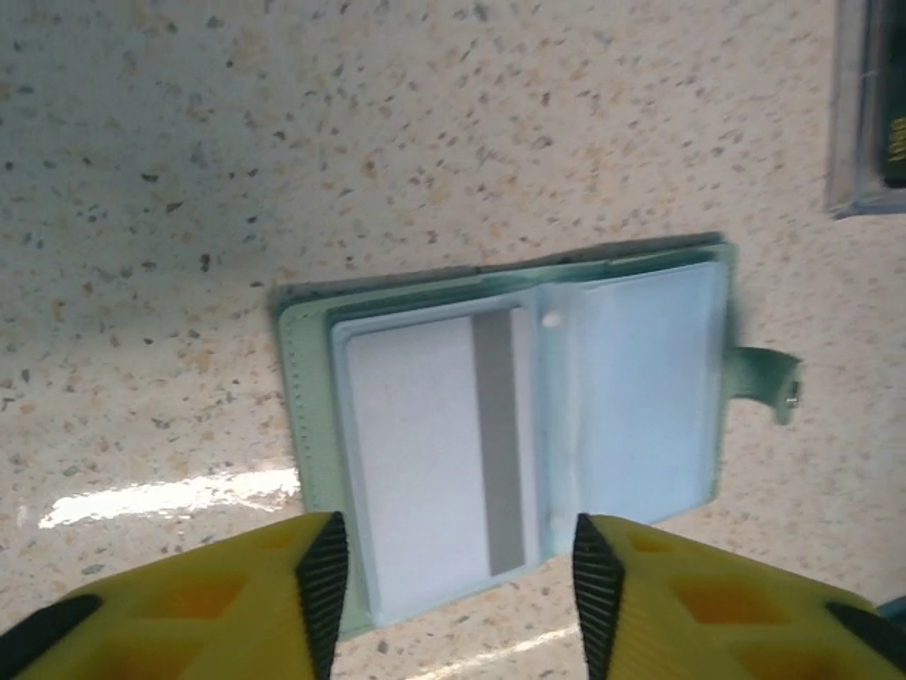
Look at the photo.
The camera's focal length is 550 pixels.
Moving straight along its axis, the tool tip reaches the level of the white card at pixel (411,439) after 5.7 centimeters.
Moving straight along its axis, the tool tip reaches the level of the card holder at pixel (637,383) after 9.0 centimeters.
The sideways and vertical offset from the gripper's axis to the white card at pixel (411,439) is 1.4 centimeters left and 2.3 centimeters down.
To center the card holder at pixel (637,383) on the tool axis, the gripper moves 5.8 centimeters right and 2.3 centimeters down.
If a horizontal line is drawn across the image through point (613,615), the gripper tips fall above it.
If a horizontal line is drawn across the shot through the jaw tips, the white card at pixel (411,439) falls above it.
